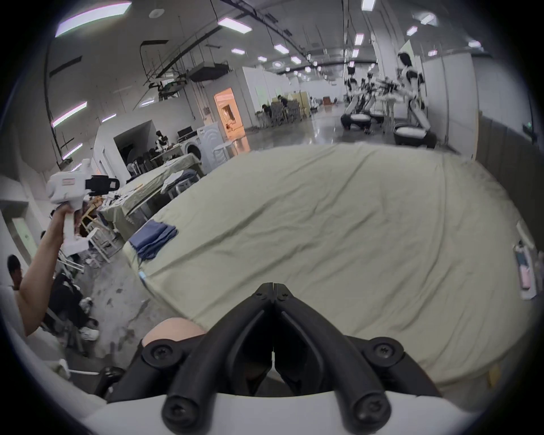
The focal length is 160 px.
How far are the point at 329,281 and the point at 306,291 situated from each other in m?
0.049

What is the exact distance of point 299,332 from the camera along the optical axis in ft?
0.216

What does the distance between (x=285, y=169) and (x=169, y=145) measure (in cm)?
605.4

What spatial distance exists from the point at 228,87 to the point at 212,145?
5.771 metres

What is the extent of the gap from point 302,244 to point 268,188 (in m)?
0.340

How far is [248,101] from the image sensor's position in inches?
236.15

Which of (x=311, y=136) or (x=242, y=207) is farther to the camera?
(x=311, y=136)

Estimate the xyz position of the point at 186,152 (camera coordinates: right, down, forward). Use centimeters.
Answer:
(-157.2, -120.7, 255.4)

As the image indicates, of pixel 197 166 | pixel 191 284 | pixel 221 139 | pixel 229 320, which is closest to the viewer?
pixel 229 320

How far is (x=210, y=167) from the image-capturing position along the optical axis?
8.674 feet

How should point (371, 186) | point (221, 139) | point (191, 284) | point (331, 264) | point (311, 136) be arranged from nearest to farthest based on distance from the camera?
point (331, 264), point (191, 284), point (371, 186), point (221, 139), point (311, 136)

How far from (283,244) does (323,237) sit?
0.320 feet

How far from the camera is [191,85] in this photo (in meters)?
5.199

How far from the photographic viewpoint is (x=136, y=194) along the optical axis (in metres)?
1.186

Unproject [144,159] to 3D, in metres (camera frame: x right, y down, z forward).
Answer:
(-5.163, -2.336, 4.907)

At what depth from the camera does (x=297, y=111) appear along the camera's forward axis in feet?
18.858

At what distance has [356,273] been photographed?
0.275 meters

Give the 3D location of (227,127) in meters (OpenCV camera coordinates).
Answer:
(-2.287, -4.606, 7.231)

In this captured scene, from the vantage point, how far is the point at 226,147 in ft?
7.258

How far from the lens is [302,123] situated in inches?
213.36

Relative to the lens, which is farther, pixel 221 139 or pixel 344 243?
pixel 221 139

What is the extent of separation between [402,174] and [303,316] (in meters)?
0.710
